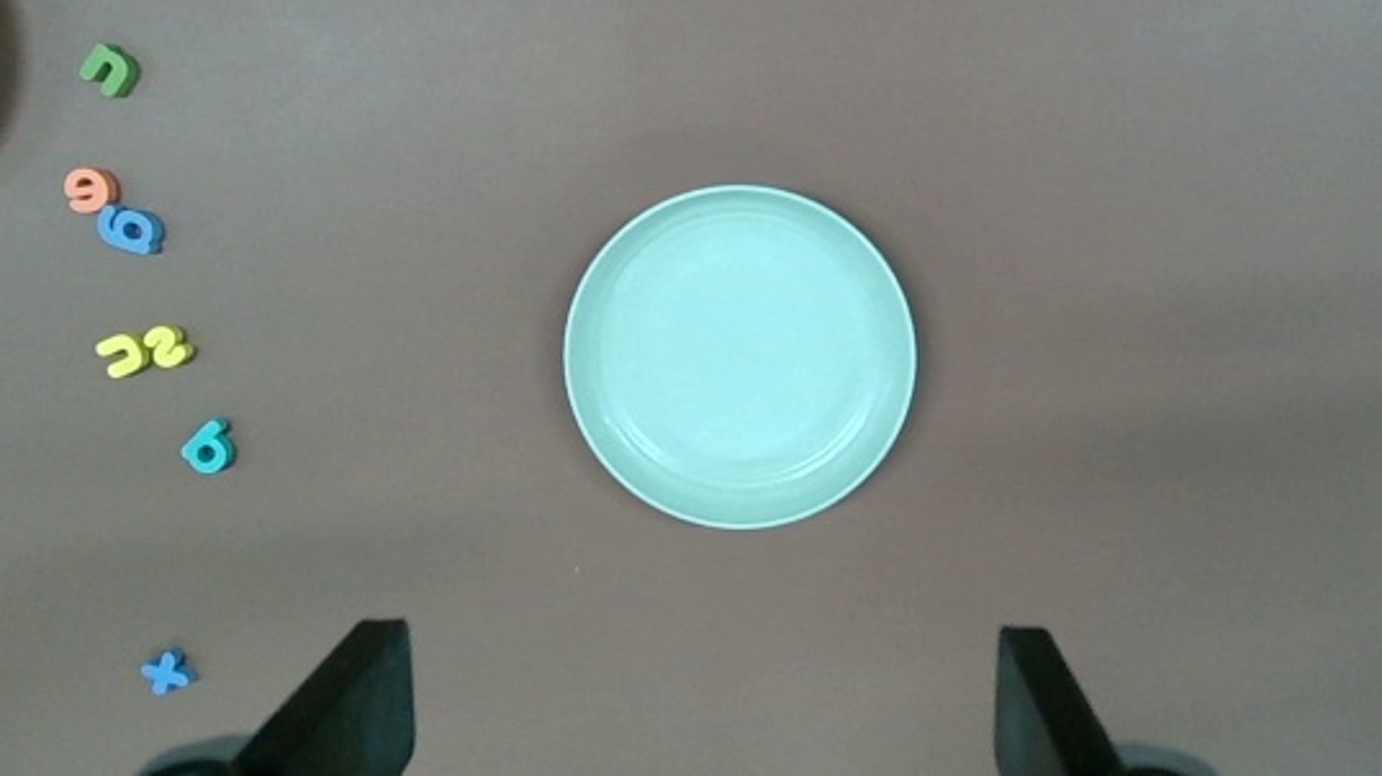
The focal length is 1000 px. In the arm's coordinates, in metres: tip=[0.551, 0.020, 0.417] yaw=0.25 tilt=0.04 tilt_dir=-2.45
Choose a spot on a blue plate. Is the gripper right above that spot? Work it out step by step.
Blue plate: at (741, 335)
Spot straight below the gripper: (779, 294)
Error right in the image ≈ -0.023 m
Error up in the image ≈ -0.024 m
Image right, in the arm's axes = (cos(yaw), sin(yaw)) = (cos(0.25), sin(0.25)) = (0.969, 0.247)
Image up, in the arm's axes = (-sin(yaw), cos(yaw)) = (-0.247, 0.969)
Move = error right × image right + error up × image up = -0.023 × (0.969, 0.247) + (-0.024) × (-0.247, 0.969) = (-0.016, -0.029) m
Goal = tip + move = (0.551, 0.020) + (-0.016, -0.029) = (0.535, -0.009) m
Distance to move = √((-0.016)² + (-0.029)²) = 0.033 m
Lined up (within 0.02 m)? 0.033 ≥ 0.02, so no
